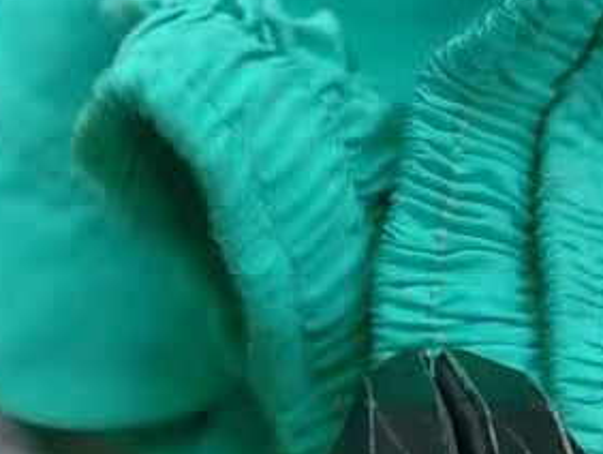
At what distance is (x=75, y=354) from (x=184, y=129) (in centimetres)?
3.8

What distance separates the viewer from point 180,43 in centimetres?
10.2

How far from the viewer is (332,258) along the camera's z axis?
0.104 meters

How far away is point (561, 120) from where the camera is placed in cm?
12.0

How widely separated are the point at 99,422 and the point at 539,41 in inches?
3.05

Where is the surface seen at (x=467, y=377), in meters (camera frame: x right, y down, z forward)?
(0.015, 0.014, 0.076)

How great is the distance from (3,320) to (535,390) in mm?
72

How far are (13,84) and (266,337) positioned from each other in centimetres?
5.3

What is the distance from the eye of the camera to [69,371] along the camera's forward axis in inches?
4.43

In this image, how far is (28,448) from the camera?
4.90 inches

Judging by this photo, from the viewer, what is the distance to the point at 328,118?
110 mm

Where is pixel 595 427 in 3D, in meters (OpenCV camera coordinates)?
(0.037, 0.025, 0.102)

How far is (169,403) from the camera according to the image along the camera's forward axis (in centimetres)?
11.4

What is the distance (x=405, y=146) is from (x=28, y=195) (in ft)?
0.168

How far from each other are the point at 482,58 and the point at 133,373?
0.062 meters

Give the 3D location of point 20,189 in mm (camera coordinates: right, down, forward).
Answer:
(-38, -5, 117)

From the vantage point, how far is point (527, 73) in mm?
114

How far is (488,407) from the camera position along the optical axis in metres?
0.071
